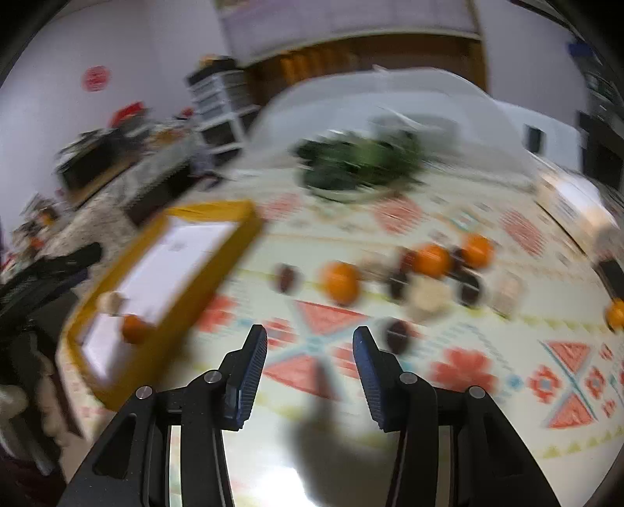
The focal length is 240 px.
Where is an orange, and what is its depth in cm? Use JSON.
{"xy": [341, 277], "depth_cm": 19.5}
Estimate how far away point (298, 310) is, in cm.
22.2
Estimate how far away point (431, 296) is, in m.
0.169
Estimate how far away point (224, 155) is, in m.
1.466
